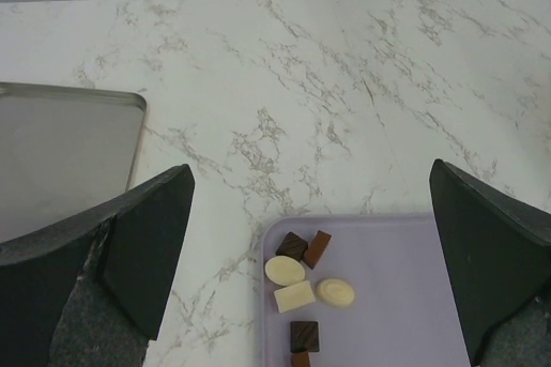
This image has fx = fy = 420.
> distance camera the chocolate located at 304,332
~39 cm
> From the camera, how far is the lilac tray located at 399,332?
~41 cm
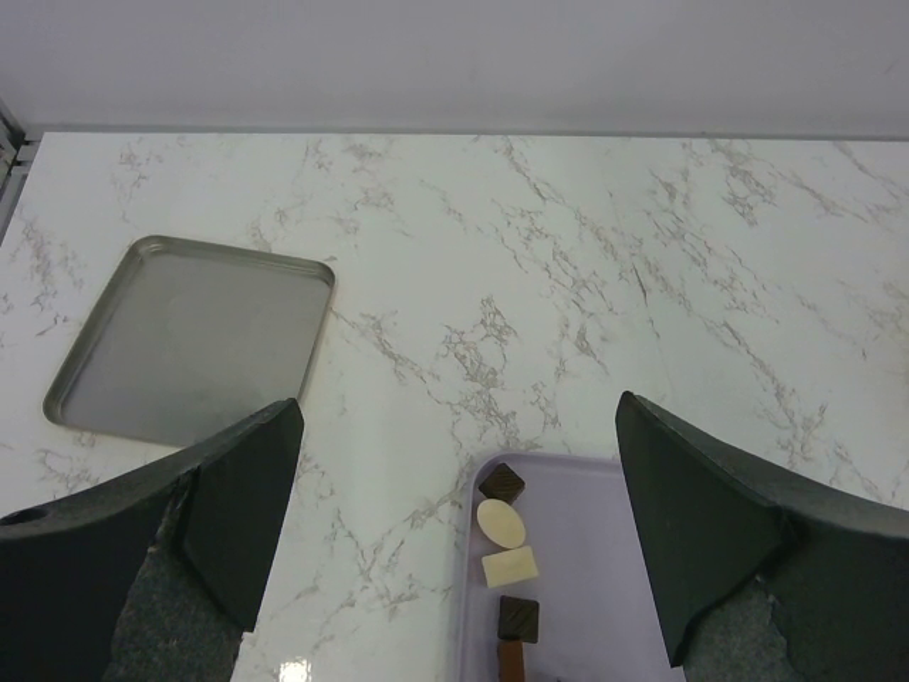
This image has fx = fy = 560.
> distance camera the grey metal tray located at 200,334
~47 cm
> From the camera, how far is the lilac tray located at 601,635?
~38 cm
